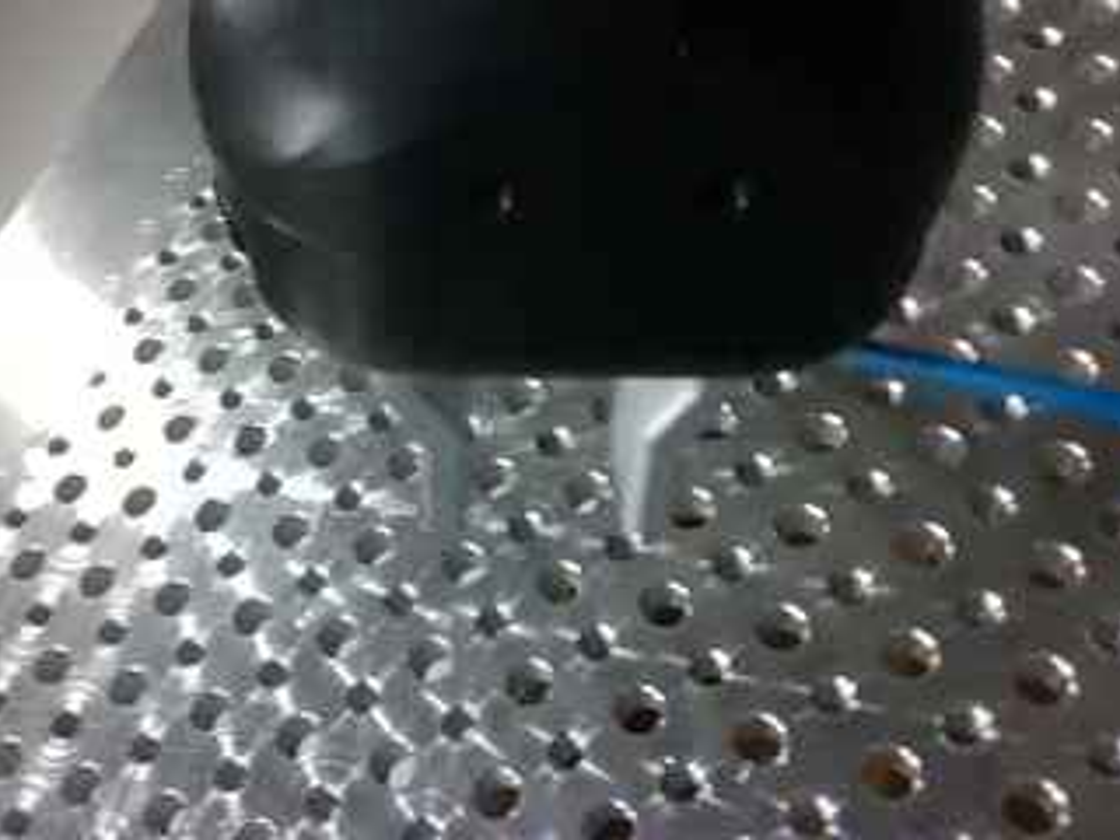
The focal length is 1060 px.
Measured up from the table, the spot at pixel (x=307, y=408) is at 0.0 inches.
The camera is 7.1 inches above the table.
